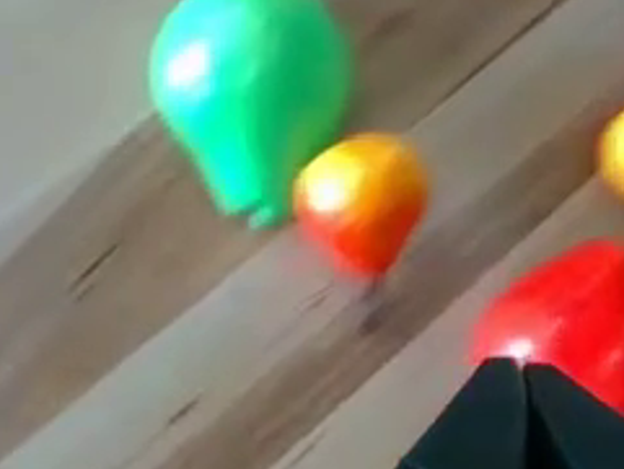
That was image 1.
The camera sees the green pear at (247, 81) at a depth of 20.7 cm.
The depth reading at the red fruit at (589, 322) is 20.8 cm.
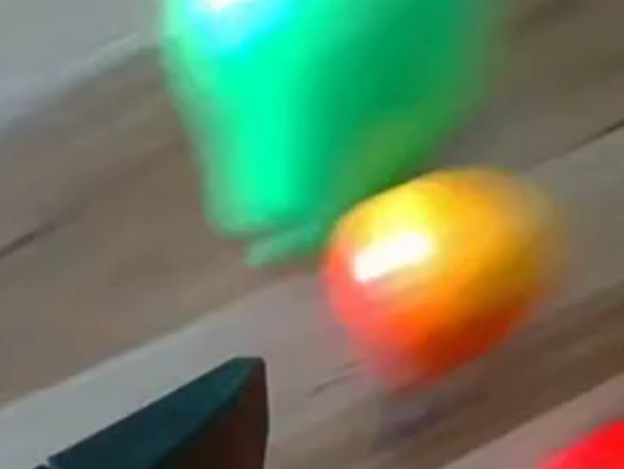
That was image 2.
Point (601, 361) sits 15.7 cm from the camera.
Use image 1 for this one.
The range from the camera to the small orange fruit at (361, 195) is 20.3 cm.
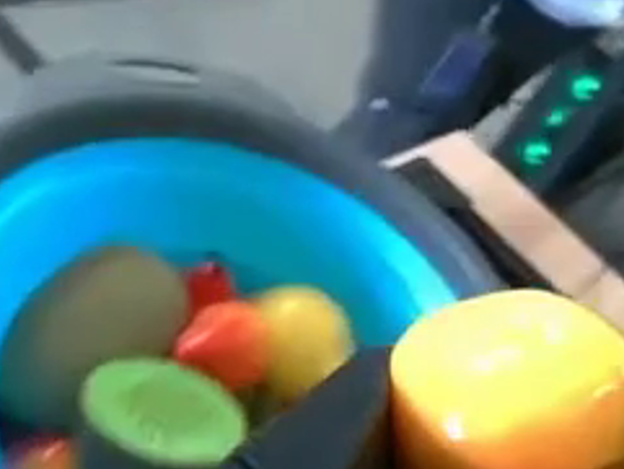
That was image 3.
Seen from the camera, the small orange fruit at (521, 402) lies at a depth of 8.4 cm.
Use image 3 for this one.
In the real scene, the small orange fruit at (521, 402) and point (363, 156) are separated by 25.4 cm, point to point.
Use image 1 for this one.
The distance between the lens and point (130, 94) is 22.3 cm.
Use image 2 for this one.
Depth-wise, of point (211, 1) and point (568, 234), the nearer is point (211, 1).
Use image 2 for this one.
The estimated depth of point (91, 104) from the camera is 14.1 cm.
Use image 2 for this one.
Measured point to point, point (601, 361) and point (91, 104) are 10.3 cm apart.
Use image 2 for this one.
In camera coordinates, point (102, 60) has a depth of 14.1 cm.
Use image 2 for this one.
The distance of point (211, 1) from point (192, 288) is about 4.7 cm.
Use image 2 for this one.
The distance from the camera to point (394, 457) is 15.2 cm.
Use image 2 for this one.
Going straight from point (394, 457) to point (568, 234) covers 5.3 cm.
